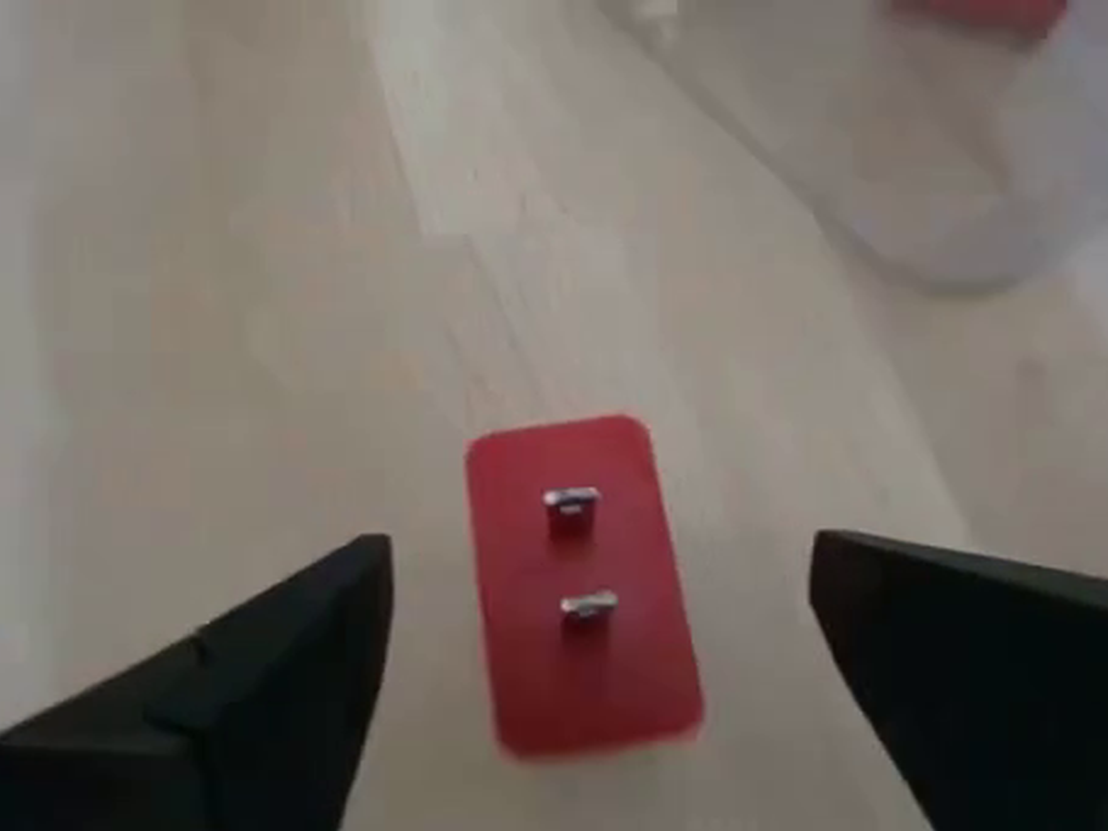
Guess how far the red block is from the lens. (in centimeters) Round it.
approx. 11 cm
how wide the red block is in centimeters? Round it.
approx. 3 cm
I'm curious how long the red block is. (in centimeters) Round it.
approx. 4 cm
